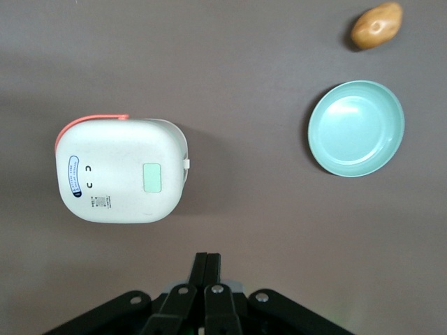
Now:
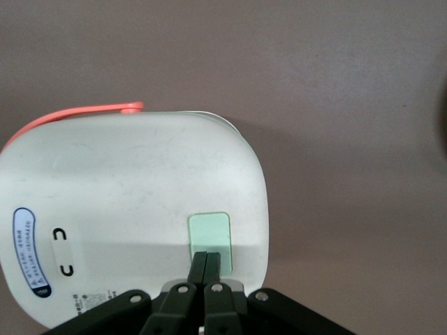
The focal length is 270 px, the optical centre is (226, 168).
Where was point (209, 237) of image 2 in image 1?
[151, 174]
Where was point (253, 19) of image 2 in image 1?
[196, 71]
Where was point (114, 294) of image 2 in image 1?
[109, 197]
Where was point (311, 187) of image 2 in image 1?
[227, 169]
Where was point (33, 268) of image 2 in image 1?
[75, 183]
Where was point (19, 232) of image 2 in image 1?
[71, 166]
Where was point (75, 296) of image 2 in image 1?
[91, 197]
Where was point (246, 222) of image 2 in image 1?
[168, 169]
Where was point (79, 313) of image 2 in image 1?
[93, 205]
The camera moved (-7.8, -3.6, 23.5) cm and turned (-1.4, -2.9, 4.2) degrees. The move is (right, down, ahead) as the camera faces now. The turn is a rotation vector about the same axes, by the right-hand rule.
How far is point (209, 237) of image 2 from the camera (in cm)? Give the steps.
Same point in image 1: (151, 174)
Lens distortion: small
Without the rotation = (151, 174) rotated by (1.4, 2.9, -4.2) degrees = (166, 172)
Disparity in y = 172 − 237 = -65 px
Pixels from centre = 172 − 168 = 4 px
Depth = (focal length × move down − pixels from centre × move ahead) ÷ disparity = (270 × (-3.6) − 4 × 23.5) ÷ (-65) = (-972 − 94) ÷ (-65) = -1066 ÷ (-65) = 16.4 cm
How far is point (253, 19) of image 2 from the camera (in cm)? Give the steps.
Same point in image 1: (196, 71)
Lens distortion: small
Without the rotation = (196, 71) rotated by (1.4, 2.9, -4.2) degrees = (202, 66)
Disparity in x = 202 − 253 = -51 px
Pixels from centre = 202 − 226 = -24 px
Depth = (focal length × move right − pixels from centre × move ahead) ÷ disparity = (270 × (-7.8) − (-24) × 23.5) ÷ (-51) = (-2106 − (-564)) ÷ (-51) = -1542 ÷ (-51) = 30.2 cm
